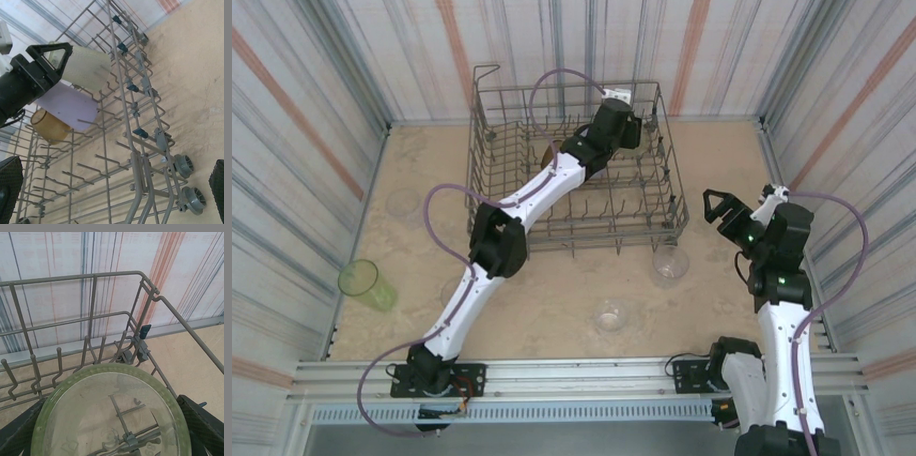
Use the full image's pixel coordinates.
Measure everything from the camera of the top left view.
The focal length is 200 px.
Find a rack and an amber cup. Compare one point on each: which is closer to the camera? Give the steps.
Rack: at (122, 82), depth ~ 25.3 cm
Amber cup: at (48, 125), depth ~ 47.0 cm
Compare the depths: 25.3 < 47.0
Closer to the camera: rack
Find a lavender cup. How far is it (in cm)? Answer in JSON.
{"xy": [68, 107], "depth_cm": 41.0}
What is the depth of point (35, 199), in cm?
54.8
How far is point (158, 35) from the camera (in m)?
0.51
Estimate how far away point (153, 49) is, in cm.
49.4
